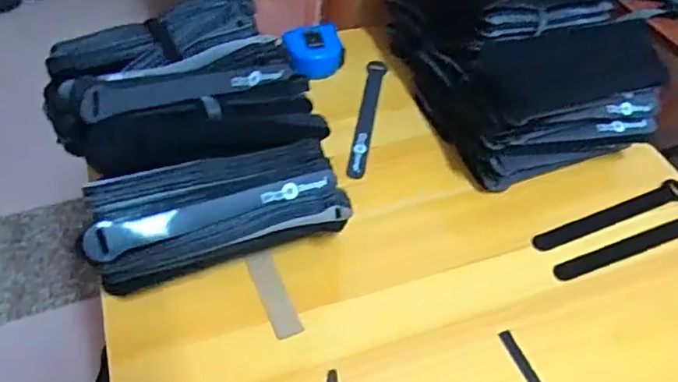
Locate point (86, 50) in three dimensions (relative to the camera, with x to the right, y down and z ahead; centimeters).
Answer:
(-23.8, -13.3, 53.8)

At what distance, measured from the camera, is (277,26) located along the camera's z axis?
0.90 meters

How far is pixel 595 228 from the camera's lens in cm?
57.0

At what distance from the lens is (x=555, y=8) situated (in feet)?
2.07

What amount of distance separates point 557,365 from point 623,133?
265 millimetres

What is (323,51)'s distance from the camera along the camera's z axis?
67.0 cm

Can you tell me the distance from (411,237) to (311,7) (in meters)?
0.39

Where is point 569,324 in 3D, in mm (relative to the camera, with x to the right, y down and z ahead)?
(200, 116, 494)

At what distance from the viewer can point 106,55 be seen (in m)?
0.54

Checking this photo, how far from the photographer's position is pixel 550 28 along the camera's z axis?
2.010ft

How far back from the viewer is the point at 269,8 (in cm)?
88.8

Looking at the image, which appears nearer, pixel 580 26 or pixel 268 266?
pixel 268 266

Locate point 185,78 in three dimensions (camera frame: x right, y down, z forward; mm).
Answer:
(-128, -94, 475)

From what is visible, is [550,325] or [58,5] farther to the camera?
[58,5]

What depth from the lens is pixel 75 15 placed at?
1.67m

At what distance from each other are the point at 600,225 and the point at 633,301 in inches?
3.32

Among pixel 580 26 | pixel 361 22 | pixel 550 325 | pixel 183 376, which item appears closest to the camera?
pixel 183 376

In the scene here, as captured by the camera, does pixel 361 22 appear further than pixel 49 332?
No

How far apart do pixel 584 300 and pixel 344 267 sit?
25.2 cm

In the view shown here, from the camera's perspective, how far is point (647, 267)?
0.55 m

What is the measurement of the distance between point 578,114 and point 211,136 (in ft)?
1.18

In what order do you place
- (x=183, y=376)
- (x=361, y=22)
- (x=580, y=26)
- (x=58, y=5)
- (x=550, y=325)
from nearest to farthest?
(x=183, y=376), (x=550, y=325), (x=580, y=26), (x=361, y=22), (x=58, y=5)

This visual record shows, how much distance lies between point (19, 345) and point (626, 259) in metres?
0.95
